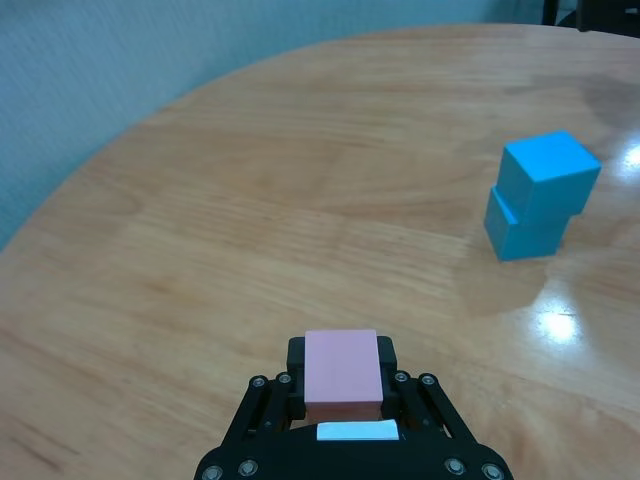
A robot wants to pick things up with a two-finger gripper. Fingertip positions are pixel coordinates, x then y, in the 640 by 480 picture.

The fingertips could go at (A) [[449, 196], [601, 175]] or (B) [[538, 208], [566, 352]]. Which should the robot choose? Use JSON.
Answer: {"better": "A", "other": "finger_hits_object"}

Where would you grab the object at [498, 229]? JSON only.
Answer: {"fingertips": [[459, 213], [611, 190]]}

